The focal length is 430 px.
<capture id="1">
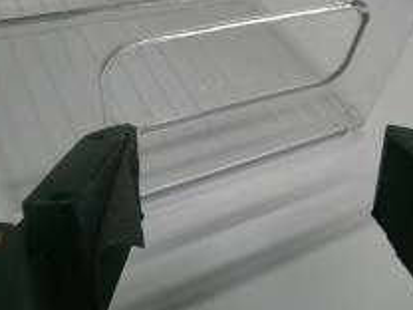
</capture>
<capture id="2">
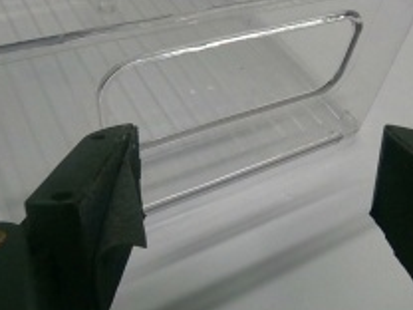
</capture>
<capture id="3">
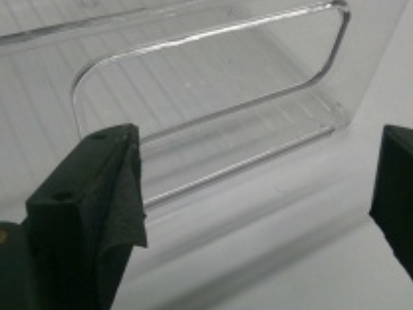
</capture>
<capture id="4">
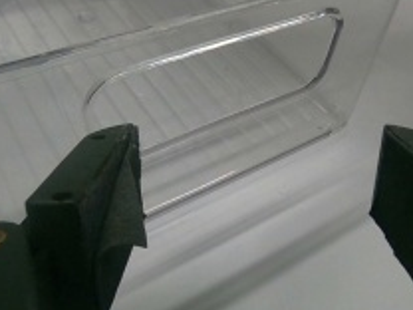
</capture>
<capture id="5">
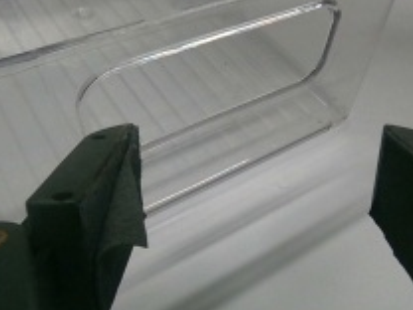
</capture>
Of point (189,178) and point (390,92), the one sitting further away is point (390,92).
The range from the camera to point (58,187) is 80 millimeters.
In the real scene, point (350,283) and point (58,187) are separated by 109 millimeters, point to point.
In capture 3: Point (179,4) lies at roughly 101 millimeters from the camera.
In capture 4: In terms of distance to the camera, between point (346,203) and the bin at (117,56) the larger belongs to point (346,203).
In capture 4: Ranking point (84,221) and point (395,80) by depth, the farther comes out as point (395,80).
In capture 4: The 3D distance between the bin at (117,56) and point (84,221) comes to 43 millimeters.
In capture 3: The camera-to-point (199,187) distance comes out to 166 millimeters.
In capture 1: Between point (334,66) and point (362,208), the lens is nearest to point (362,208).
